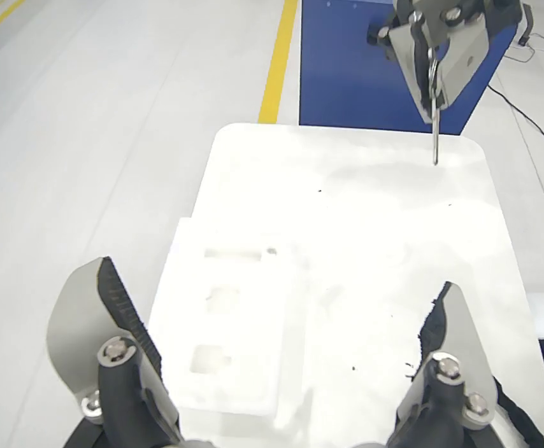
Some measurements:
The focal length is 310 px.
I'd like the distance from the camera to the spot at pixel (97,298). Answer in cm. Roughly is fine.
approx. 10 cm
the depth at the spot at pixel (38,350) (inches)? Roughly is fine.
approx. 42 in
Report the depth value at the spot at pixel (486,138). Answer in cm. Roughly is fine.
approx. 157 cm
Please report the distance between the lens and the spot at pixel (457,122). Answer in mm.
approx. 727 mm
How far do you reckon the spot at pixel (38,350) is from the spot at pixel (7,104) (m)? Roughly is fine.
approx. 1.65 m
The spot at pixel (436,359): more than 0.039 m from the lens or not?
yes
